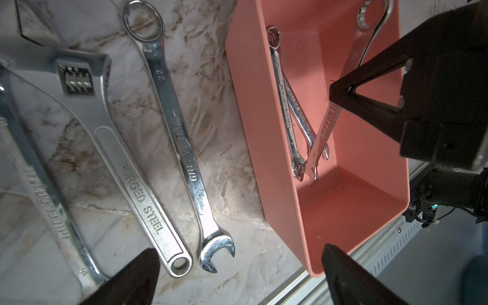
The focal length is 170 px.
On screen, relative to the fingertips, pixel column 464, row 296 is lower.
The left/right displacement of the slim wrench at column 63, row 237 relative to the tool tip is 0.150 m to the left.
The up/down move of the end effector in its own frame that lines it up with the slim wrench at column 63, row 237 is 0.033 m down.
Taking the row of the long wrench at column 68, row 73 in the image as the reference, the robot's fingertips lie below it.
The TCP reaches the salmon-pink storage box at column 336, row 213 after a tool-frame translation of 0.120 m to the right, 0.068 m down and 0.101 m forward.
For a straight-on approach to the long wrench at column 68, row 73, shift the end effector 0.130 m to the left and 0.083 m up.
